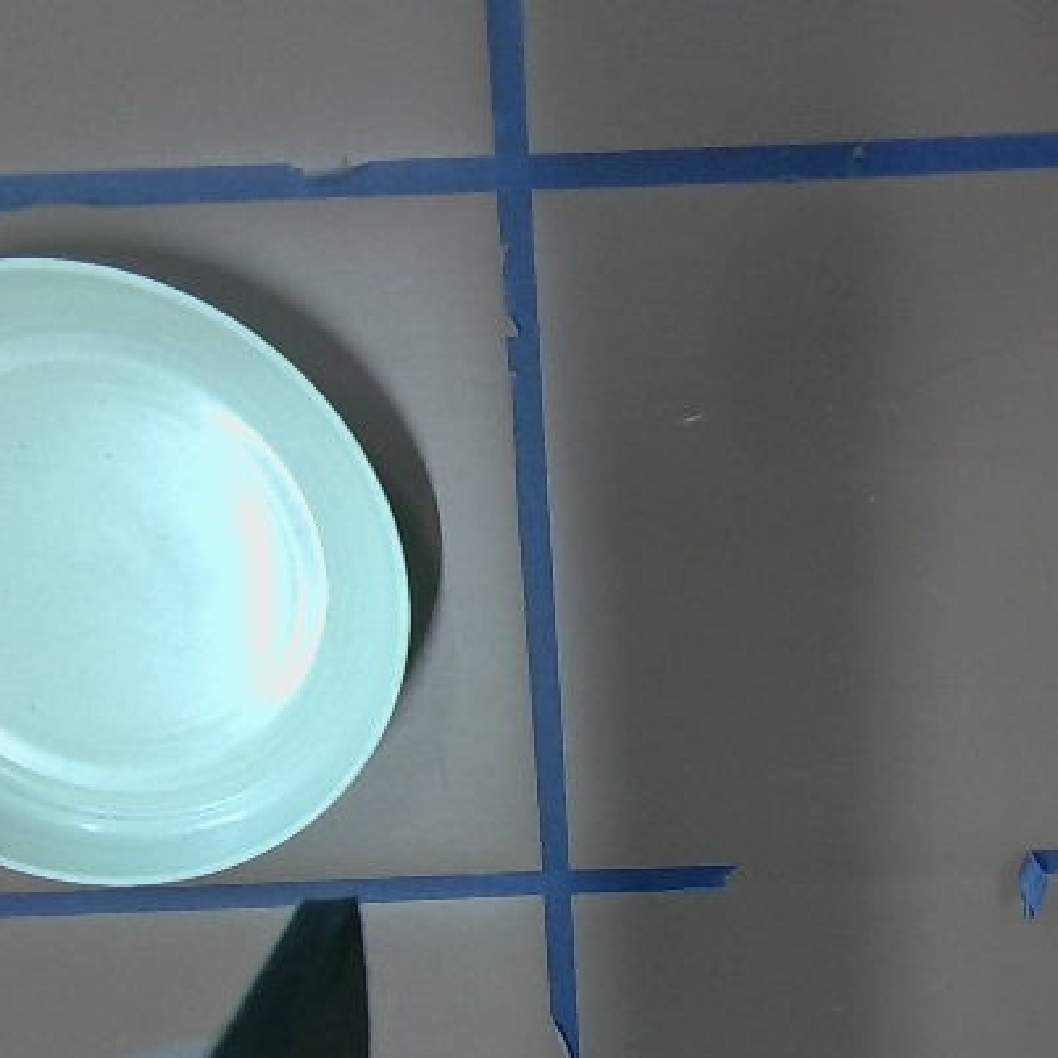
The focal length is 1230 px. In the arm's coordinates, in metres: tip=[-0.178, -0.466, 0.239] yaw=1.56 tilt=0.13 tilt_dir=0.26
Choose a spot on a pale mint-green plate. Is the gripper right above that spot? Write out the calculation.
Pale mint-green plate: at (98, 606)
Spot straight below the gripper: (666, 500)
Error right in the image: about -0.182 m
Error up in the image: about -0.029 m
Image right, in the arm's axes = (cos(yaw), sin(yaw)) = (cos(1.56), sin(1.56)) = (0.011, 1.000)
Image up, in the arm's axes = (-sin(yaw), cos(yaw)) = (-1.000, 0.011)
Move = error right * image right + error up * image up = -0.182 * (0.011, 1.000) + (-0.029) * (-1.000, 0.011) = (0.027, -0.182) m
New position = tip + move = (-0.178, -0.466) + (0.027, -0.182) = (-0.151, -0.648) m
Length of the move = sqrt(0.027^2 + (-0.182)^2) = 0.184 m
Lined up (within 0.02 m)? 0.184 >= 0.02, so no
